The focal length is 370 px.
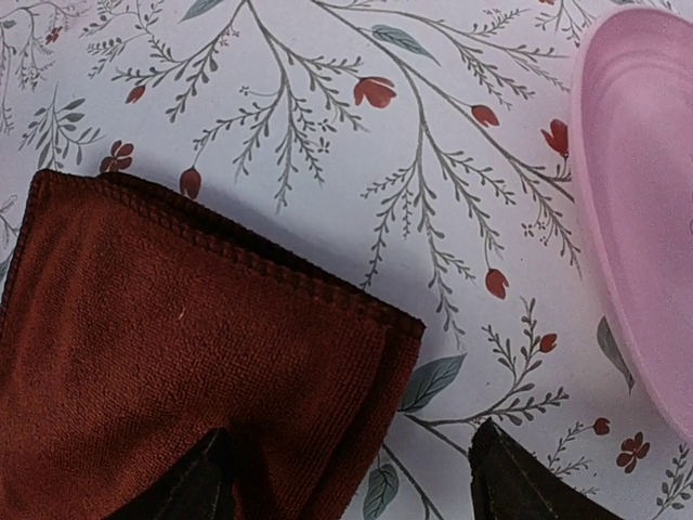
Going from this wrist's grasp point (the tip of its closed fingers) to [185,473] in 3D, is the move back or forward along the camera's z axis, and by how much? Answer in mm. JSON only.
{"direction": "back", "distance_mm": 27}

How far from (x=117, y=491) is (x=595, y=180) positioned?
7.77 inches

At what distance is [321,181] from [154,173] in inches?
2.54

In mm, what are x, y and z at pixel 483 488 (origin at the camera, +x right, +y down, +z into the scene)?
(37, 63, 83)

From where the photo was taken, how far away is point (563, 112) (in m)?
0.123

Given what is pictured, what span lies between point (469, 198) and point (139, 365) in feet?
0.389

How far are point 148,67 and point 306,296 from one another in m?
0.128

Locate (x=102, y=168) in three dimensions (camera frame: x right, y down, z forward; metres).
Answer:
(-0.101, -0.037, 0.126)

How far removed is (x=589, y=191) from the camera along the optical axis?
8.7 centimetres

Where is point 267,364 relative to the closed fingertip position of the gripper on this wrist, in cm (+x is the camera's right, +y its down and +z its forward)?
(-2.3, -2.3, 0.3)

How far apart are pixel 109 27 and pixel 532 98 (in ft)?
0.683

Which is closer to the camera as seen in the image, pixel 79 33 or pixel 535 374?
pixel 535 374

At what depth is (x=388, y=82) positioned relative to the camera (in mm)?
127

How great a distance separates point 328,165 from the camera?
0.399 ft

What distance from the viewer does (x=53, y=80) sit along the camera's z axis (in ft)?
0.450

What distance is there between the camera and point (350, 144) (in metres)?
0.123

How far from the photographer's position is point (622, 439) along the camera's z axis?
0.101 meters

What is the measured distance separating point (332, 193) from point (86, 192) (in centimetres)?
9.0

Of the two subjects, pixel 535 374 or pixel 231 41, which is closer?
pixel 535 374

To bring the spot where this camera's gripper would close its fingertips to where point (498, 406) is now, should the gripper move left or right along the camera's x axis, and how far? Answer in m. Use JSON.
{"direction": "right", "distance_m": 0.047}

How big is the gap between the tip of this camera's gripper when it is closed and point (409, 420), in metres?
0.022

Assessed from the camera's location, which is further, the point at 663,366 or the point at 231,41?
the point at 231,41

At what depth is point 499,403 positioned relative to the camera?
106 millimetres

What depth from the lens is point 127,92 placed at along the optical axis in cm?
13.1

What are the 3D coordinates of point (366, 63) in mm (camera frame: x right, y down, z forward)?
(7, -75, 129)
